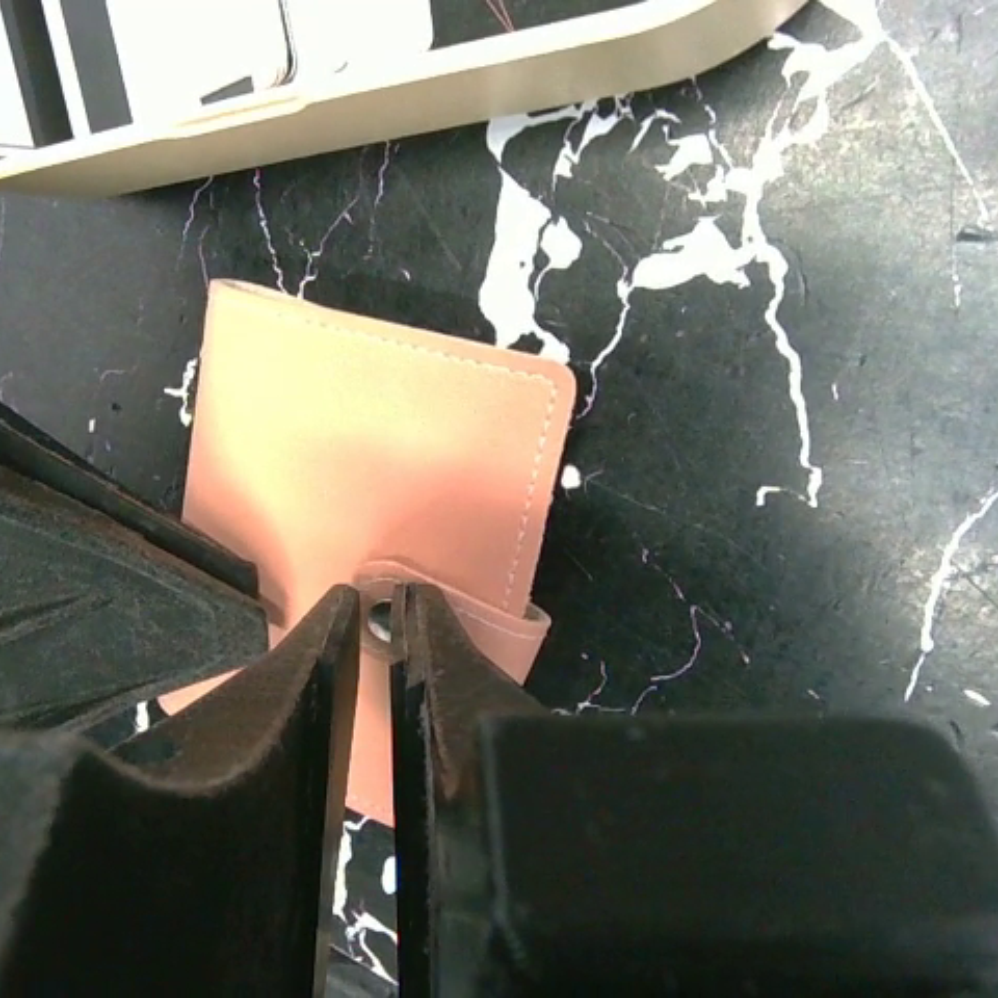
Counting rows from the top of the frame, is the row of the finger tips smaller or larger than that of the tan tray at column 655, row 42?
Larger.
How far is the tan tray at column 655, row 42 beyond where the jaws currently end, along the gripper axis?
Approximately 1.1 inches.
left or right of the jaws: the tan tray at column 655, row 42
Right.
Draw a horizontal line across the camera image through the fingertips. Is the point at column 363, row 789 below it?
Yes.
